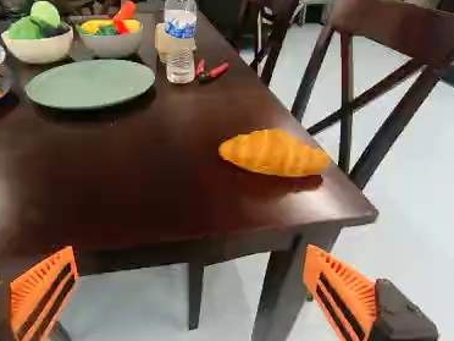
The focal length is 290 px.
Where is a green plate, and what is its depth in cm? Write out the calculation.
Position in the image: (90, 83)
Edge pixels: (27, 84), (151, 84)
Apparent size = 151 - 27 = 124 px
Physical size ≈ 24.7 cm
Depth = focal length · physical size / apparent size = 290 · 24.7 / 124 = 57.8 cm
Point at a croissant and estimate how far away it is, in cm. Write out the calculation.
Position in the image: (275, 153)
Edge pixels: (222, 144), (328, 159)
Apparent size = √((328 - 222)² + (159 - 144)²) = 107 px
Physical size ≈ 13.7 cm
Depth = focal length · physical size / apparent size = 290 · 13.7 / 107 = 37.1 cm
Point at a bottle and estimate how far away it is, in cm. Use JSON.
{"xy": [181, 4], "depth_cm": 53.2}
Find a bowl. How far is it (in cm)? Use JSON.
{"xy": [42, 50], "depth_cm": 67.9}
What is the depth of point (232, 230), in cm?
31.5
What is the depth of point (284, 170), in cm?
37.4
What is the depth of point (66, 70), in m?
0.649
